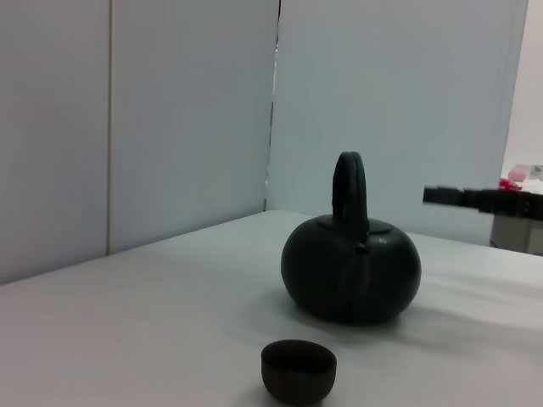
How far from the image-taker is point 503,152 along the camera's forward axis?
79.5cm

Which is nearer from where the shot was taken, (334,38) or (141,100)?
(141,100)

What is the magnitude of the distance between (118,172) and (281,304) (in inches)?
10.52

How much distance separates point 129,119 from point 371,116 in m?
0.42

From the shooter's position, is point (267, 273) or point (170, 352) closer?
point (170, 352)

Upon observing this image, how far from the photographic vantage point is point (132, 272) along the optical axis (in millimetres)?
580

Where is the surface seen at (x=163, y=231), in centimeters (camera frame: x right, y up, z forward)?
(-14.4, -3.6, 72.6)

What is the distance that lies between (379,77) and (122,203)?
0.47m

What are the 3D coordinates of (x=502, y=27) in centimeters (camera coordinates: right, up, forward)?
(35.0, 26.4, 77.2)

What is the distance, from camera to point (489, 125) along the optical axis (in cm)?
80.0

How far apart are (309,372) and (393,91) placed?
0.61m

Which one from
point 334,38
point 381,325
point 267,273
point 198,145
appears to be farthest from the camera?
point 334,38

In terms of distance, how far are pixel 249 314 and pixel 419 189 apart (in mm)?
479

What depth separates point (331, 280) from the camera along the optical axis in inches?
17.58

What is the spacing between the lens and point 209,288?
54.4 centimetres

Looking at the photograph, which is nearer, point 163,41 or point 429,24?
point 163,41

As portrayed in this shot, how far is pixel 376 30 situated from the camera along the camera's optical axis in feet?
2.79

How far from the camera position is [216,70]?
778 millimetres

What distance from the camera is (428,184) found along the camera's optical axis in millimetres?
849

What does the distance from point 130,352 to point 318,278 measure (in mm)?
167

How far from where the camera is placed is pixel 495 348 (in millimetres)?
447

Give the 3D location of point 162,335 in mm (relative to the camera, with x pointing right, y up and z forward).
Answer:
(-86, -108, 431)

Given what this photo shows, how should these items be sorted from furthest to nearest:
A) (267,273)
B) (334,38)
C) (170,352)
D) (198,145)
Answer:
(334,38) → (198,145) → (267,273) → (170,352)
